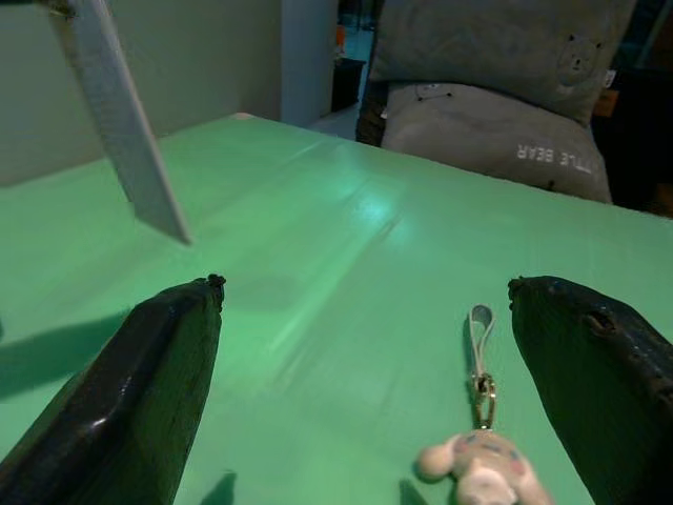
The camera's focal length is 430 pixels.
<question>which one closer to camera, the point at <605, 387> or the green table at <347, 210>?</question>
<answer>the point at <605, 387></answer>
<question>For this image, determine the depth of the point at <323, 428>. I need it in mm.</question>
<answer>208 mm</answer>
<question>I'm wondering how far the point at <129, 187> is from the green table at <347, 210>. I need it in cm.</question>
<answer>24.4 cm</answer>
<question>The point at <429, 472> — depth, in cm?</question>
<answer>18.6 cm</answer>
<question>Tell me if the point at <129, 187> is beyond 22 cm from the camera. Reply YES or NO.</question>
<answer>NO</answer>
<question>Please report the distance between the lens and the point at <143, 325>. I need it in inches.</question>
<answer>2.9 in</answer>
